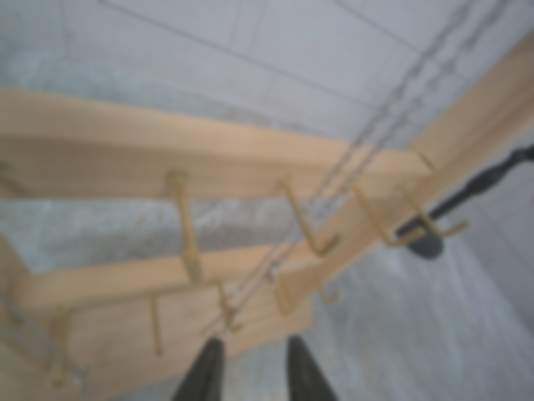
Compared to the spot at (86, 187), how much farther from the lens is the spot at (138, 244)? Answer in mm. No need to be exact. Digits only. 160
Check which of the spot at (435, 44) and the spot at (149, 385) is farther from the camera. spot at (435, 44)
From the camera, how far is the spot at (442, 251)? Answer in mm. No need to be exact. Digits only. 455
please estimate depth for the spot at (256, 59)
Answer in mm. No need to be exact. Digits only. 443
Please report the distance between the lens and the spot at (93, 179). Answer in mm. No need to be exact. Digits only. 61
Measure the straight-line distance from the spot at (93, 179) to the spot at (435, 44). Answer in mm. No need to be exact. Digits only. 637
